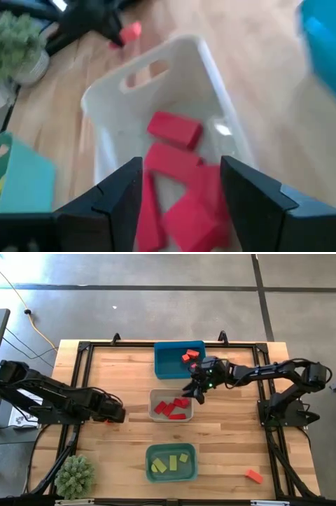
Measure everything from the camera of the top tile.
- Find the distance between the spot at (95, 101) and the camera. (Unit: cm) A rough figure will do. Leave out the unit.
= 25
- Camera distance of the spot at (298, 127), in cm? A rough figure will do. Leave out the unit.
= 21
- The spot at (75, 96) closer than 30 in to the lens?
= yes
